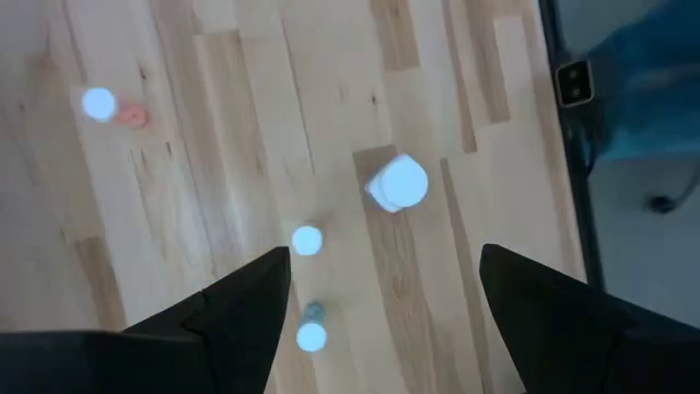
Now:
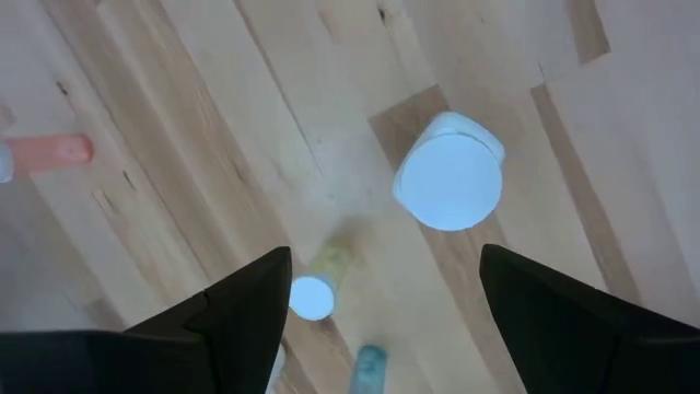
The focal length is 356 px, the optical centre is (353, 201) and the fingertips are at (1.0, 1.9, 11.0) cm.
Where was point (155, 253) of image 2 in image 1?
[168, 210]
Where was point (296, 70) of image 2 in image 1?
[317, 113]
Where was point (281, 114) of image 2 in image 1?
[299, 135]
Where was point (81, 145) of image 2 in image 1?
[143, 114]
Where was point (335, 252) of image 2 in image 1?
[309, 229]
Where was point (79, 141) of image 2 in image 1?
[142, 111]
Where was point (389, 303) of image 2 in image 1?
[336, 272]
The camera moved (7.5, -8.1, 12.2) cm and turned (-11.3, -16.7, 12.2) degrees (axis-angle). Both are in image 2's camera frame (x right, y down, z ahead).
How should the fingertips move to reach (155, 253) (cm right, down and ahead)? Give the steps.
Same point in image 1: (168, 210)
Lens distortion: small
Without the rotation = (168, 210) rotated by (11.3, 16.7, -12.2) degrees = (283, 167)
Shift in x = 283 − 155 = 128 px
Pixels from centre = 283 − 353 = -70 px
Depth = (focal length × move right − pixels from centre × move ahead) / shift = (356 × 7.5 − (-70) × 12.2) / 128 = (2670 − (-854)) / 128 = 3524 / 128 = 27.5 cm
Right of the camera = (x − centre x) × depth / focal length = (155 − 353) × 27.5 / 356 = -15.3 cm
Down from the camera = (y − centre y) × depth / focal length = (253 − 201) × 27.5 / 356 = 4.0 cm
From the fingertips = (right, down, depth) − fingertips = (-15.3, 4.0, 27.5) − (1.0, 1.9, 11.0) = (-16.3, 2.1, 16.5) cm
If I closed now, would that point be between the fingertips? no
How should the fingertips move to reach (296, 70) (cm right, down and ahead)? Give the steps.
Same point in image 1: (317, 113)
Lens distortion: small
Without the rotation = (317, 113) rotated by (11.3, 16.7, -12.2) degrees = (395, 32)
Shift in x = 395 − 296 = 99 px
Pixels from centre = 395 − 353 = 42 px
Depth = (focal length × move right − pixels from centre × move ahead) / shift = (356 × 7.5 − 42 × 12.2) / 99 = (2670 − 512.4) / 99 = 2157.6 / 99 = 21.8 cm
Right of the camera = (x − centre x) × depth / focal length = (296 − 353) × 21.8 / 356 = -3.5 cm
Down from the camera = (y − centre y) × depth / focal length = (70 − 201) × 21.8 / 356 = -8.0 cm
From the fingertips = (right, down, depth) − fingertips = (-3.5, -8.0, 21.8) − (1.0, 1.9, 11.0) = (-4.5, -9.9, 10.8) cm
If I closed now, would that point be between the fingertips? no
